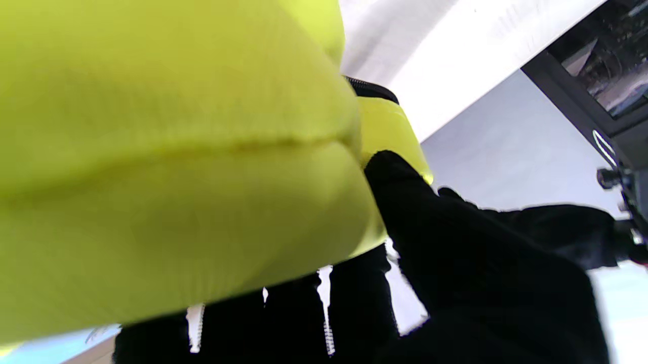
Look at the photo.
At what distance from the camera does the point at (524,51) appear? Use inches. The point at (524,51) sits about 20.9 inches away.
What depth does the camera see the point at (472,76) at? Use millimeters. That's 472 millimeters.
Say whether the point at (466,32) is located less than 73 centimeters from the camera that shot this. yes
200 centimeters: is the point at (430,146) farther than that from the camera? no
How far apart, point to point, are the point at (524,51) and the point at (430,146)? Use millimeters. Approximately 491 millimeters.
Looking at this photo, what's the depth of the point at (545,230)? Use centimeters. Depth: 24.1 centimeters.
